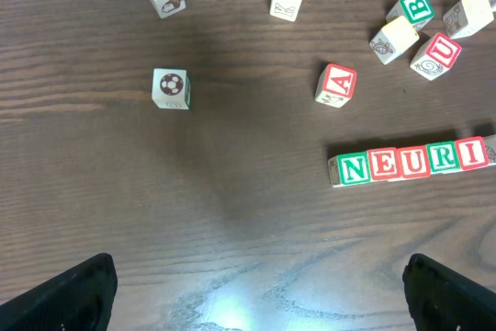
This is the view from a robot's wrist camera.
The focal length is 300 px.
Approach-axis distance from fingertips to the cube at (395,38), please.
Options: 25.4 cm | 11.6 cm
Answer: 25.4 cm
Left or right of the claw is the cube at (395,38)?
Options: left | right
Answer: right
